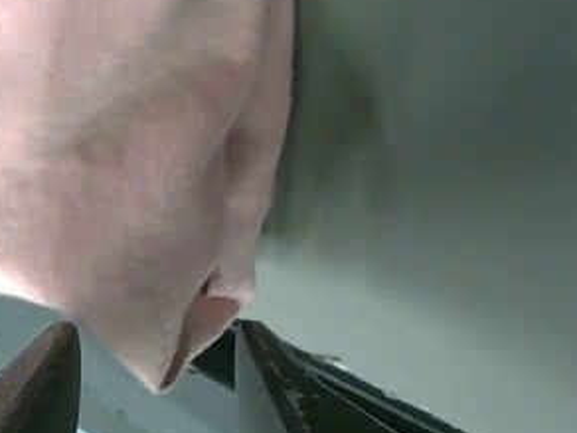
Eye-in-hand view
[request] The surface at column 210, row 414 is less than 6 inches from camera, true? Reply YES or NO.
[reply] NO
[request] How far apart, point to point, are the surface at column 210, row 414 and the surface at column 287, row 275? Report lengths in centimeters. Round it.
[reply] 10 centimeters
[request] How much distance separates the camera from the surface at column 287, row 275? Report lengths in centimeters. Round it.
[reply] 17 centimeters
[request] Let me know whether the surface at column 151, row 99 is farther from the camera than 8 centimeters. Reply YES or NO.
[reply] YES
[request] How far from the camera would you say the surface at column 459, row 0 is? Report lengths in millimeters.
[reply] 103 millimeters
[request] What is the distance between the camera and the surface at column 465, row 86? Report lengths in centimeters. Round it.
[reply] 11 centimeters
